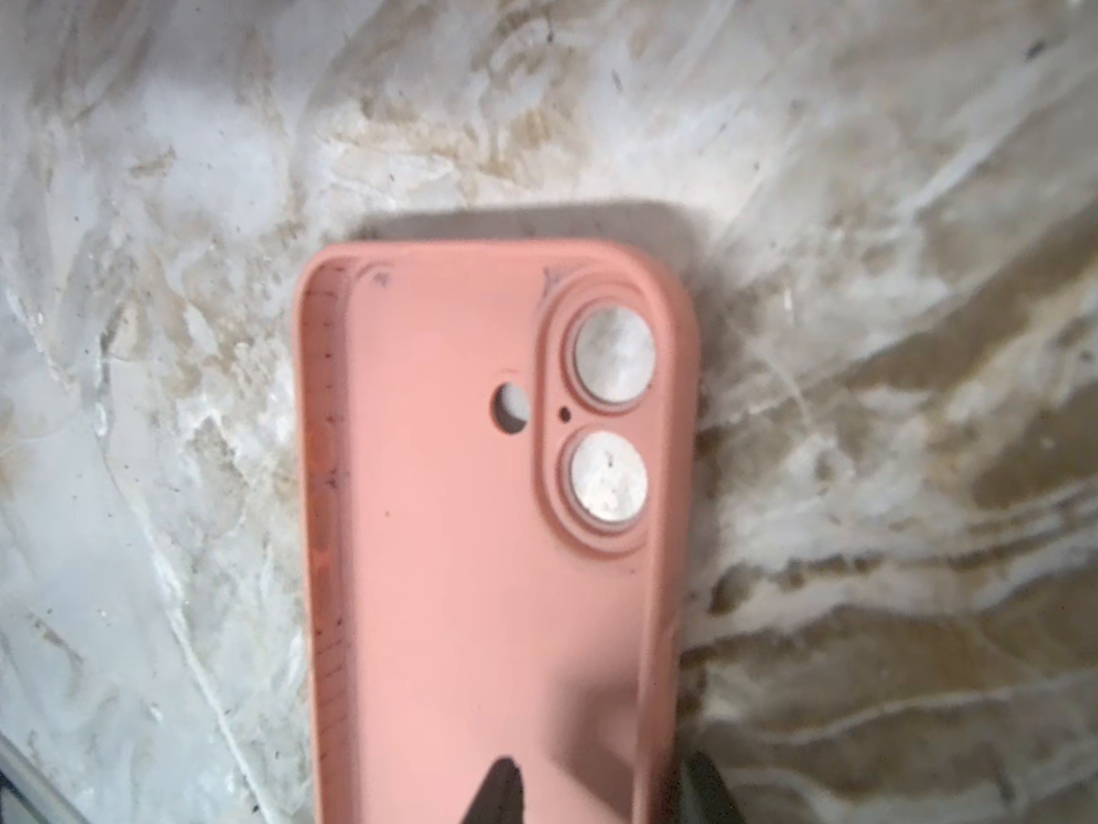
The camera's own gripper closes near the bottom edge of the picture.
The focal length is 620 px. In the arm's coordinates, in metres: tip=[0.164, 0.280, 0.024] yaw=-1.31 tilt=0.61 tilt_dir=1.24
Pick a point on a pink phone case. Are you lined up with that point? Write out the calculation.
Pink phone case: pixel (496, 612)
Going straight down, the gripper lands at: (617, 765)
Gap right in the image ≈ -0.024 m
Gap up in the image ≈ 0.020 m
Image right, in the arm's axes = (cos(yaw), sin(yaw)) = (cos(-1.31), sin(-1.31)) = (0.258, -0.966)
Image up, in the arm's axes = (-sin(yaw), cos(yaw)) = (0.966, 0.258)
Move = gap right · image right + gap up · image up = -0.024 · (0.258, -0.966) + 0.020 · (0.966, 0.258) = (0.013, 0.028) m
Goal = tip + move = (0.164, 0.280) + (0.013, 0.028) = (0.177, 0.308) m
Distance to move = √(0.013² + 0.028²) = 0.031 m
Lined up (within 0.02 m)? 0.031 ≥ 0.02, so no
